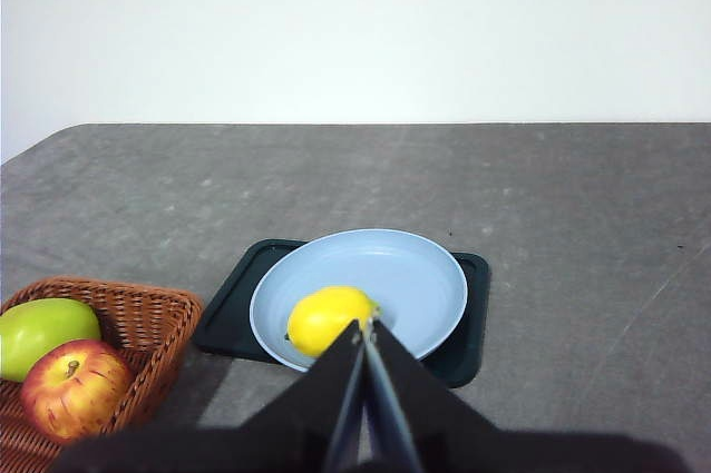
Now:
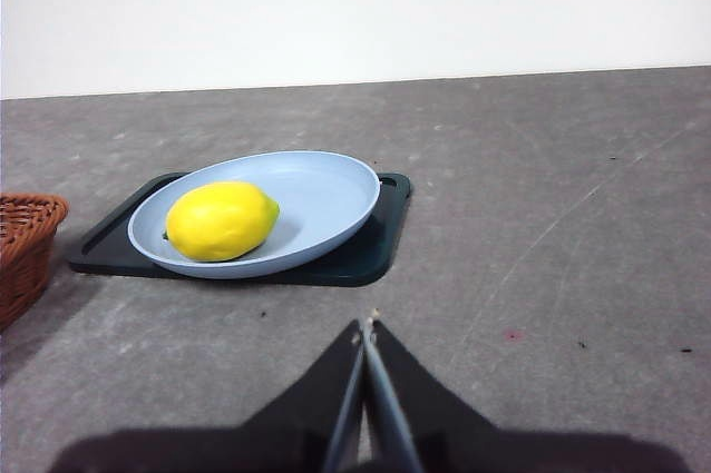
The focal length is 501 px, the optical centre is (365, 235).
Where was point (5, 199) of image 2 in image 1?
[142, 294]
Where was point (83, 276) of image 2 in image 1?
[209, 357]
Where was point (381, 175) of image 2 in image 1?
[460, 256]
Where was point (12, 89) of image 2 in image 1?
[92, 115]
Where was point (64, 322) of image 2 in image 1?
[204, 408]
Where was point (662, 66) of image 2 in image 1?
out of view
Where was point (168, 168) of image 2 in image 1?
[260, 229]
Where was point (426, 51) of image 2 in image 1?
[491, 97]
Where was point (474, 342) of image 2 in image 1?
hidden
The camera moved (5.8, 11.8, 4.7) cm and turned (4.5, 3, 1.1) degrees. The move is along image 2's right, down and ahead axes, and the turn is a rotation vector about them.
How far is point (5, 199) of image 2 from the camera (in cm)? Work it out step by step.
Match in image 1: (142, 294)
Lens distortion: small
With the camera's turn undone = (142, 294) rotated by (-4.5, -3, -1.1) degrees = (108, 341)
Parallax in y = 341 − 199 = 142 px
Pixels from centre = 341 − 235 = 106 px
Depth = (focal length × move down − pixels from centre × move ahead) / parallax = (501 × 11.8 − 106 × 4.7) / 142 = (5911.8 − 498.2) / 142 = 5413.6 / 142 = 38.1 cm
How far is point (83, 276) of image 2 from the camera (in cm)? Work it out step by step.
Match in image 1: (209, 357)
Lens distortion: small
With the camera's turn undone = (209, 357) rotated by (-4.5, -3, -1.1) degrees = (179, 406)
Parallax in y = 406 − 276 = 130 px
Pixels from centre = 406 − 235 = 171 px
Depth = (focal length × move down − pixels from centre × move ahead) / parallax = (501 × 11.8 − 171 × 4.7) / 130 = (5911.8 − 803.7) / 130 = 5108.1 / 130 = 39.3 cm
